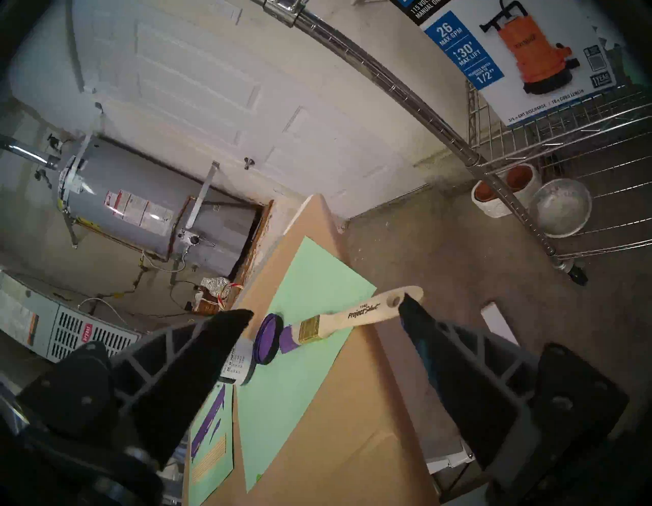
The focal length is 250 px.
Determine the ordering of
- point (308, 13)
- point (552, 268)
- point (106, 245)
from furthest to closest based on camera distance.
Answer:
point (106, 245)
point (552, 268)
point (308, 13)

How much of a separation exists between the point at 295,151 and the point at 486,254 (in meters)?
1.061

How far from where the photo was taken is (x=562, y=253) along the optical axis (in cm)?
59.1

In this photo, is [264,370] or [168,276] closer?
[264,370]

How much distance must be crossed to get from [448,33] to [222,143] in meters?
1.474

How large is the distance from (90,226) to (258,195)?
4.120 ft

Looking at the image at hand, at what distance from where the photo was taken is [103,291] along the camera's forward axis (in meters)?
1.741

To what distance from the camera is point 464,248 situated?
98.6cm

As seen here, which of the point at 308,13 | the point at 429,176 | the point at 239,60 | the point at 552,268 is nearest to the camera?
the point at 308,13

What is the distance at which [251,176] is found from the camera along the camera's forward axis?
1690 millimetres

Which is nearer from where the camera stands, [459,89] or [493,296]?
[459,89]

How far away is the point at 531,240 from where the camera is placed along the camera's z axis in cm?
76.3

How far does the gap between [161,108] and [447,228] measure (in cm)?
165.4

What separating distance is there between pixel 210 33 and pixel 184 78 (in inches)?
13.48

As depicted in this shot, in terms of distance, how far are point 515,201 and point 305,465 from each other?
55.1 centimetres

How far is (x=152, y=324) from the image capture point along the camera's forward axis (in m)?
1.751

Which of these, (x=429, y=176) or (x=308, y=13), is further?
(x=429, y=176)

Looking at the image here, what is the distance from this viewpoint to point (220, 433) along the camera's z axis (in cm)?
36.7

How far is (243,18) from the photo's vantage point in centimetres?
69.2

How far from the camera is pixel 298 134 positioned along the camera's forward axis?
122.7cm

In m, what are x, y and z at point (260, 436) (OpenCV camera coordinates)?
(-0.074, 0.223, 0.262)

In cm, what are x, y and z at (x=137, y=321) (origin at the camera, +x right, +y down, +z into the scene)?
(-131.3, 53.4, 157.8)

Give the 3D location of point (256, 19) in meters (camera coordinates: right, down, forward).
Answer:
(-0.218, -0.737, 0.691)
